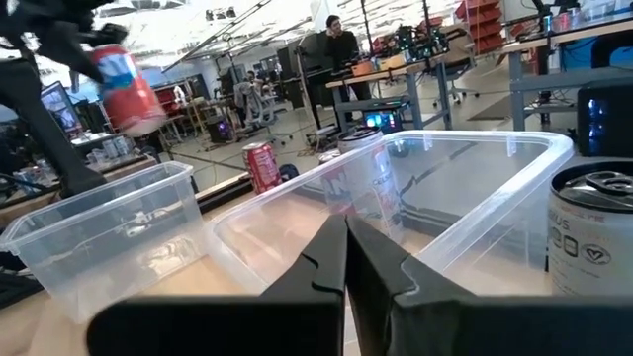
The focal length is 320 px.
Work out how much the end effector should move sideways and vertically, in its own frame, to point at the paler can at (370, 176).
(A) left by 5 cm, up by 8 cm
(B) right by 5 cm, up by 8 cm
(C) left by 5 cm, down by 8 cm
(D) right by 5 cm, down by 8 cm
(D)
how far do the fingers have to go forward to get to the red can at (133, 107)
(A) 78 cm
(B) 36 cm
(B)
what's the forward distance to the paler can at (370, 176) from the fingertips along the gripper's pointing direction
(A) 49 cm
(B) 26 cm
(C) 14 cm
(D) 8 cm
(B)
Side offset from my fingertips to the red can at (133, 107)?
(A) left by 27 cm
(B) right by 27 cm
(A)
